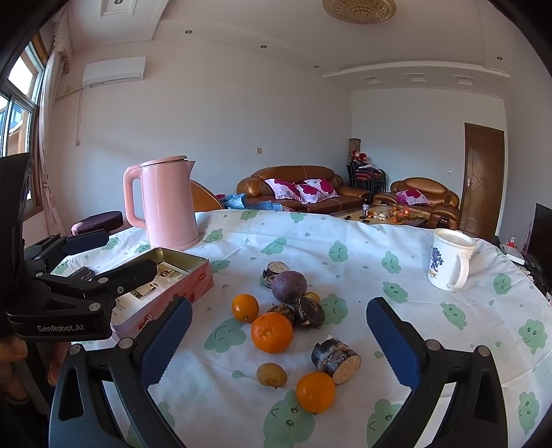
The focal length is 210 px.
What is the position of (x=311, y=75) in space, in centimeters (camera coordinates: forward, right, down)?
(312.3, 62.0, -306.0)

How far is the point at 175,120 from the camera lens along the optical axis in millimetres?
2077

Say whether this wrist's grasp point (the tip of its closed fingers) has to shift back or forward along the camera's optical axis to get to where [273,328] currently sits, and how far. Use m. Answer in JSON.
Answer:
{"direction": "forward", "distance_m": 0.079}

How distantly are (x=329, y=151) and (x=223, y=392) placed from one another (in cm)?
430.7

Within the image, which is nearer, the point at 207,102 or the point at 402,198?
the point at 207,102

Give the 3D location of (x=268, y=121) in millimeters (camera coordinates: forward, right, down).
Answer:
(2910, -160, -1783)

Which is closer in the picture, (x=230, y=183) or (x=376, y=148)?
(x=230, y=183)

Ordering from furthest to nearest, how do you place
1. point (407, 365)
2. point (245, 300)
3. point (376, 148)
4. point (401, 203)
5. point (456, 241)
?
point (376, 148), point (401, 203), point (456, 241), point (245, 300), point (407, 365)

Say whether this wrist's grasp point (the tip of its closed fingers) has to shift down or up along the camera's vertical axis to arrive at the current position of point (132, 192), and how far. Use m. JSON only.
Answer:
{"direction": "up", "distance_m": 0.152}

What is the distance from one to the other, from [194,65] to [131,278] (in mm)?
3085

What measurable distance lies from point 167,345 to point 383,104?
4.98m

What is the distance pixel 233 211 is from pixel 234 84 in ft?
9.15

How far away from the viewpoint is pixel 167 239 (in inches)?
18.20

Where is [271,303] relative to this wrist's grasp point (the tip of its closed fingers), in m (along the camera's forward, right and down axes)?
(0.173, -0.012, 0.061)

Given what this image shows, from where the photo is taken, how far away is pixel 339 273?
0.38m

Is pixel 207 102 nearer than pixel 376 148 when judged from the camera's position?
Yes

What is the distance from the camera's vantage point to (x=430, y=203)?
2.75 meters

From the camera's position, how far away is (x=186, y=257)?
362 mm

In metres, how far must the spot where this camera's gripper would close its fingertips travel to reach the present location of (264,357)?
0.13

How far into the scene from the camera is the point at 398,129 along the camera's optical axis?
339.0 centimetres

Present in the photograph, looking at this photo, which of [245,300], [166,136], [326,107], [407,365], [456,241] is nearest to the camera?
[407,365]

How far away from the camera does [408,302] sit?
28.1 centimetres

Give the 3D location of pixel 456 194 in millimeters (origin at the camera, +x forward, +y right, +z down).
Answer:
(2678, 3114, -745)

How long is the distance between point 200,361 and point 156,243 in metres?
0.37

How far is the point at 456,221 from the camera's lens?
2.30 meters

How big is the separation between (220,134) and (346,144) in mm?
2918

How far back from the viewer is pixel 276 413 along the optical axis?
0.14m
